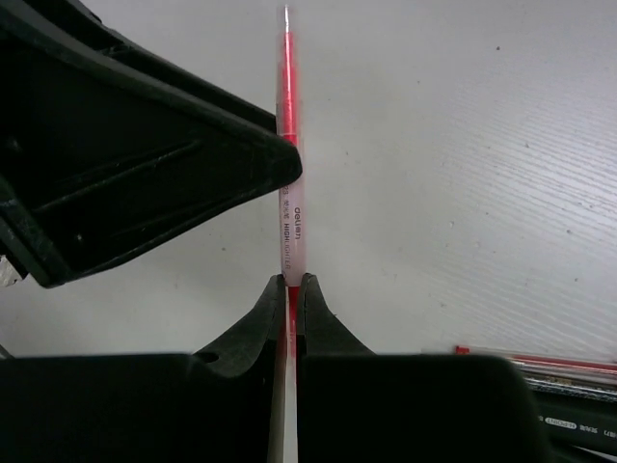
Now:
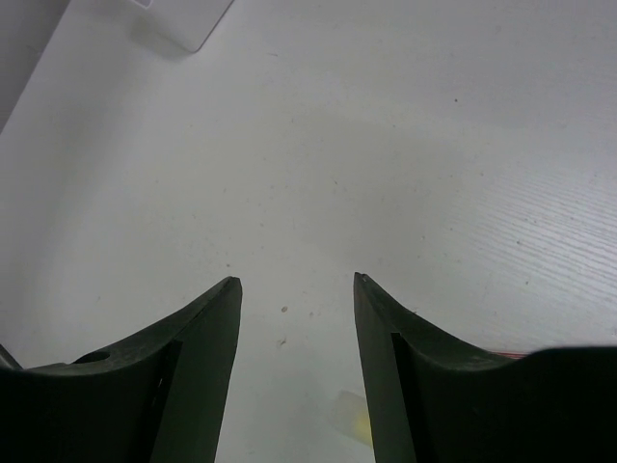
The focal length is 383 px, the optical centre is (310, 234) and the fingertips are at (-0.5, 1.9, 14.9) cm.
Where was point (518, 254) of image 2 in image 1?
[568, 244]
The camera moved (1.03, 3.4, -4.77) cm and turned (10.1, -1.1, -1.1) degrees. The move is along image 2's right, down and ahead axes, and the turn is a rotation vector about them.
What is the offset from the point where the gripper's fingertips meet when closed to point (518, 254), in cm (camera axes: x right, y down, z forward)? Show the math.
In image 1: (568, 244)
Lens distortion: small
With the camera's turn undone = (568, 244) rotated by (-10.1, 1.1, 1.1) degrees = (584, 318)
Shift in x = 584 − 518 = 66 px
Pixels from centre = 584 − 310 = 274 px
Depth = (focal length × move right − pixels from centre × move ahead) ÷ shift = (383 × 1.03 − 274 × (-4.77)) ÷ 66 = (394.49 − (-1306.98)) ÷ 66 = 1701.47 ÷ 66 = 25.8 cm
Right of the camera ≈ 14.2 cm
Down from the camera ≈ 1.4 cm
Offset = (right, down, depth) − fingertips = (14.2, 1.4, 25.8) − (-0.5, 1.9, 14.9) = (14.7, -0.5, 10.9) cm
Would closing now pinch that exact spot? no
